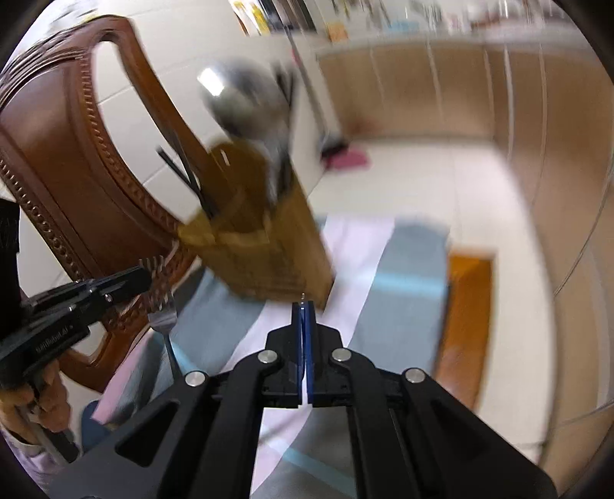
1. Estimate the distance between the camera and the point at (366,111).
approx. 143.1 cm
2. Estimate the distance between the camera and the point at (485,131).
approx. 108.0 cm
3. Estimate the distance between the camera and the point at (354,348).
approx. 21.4 cm
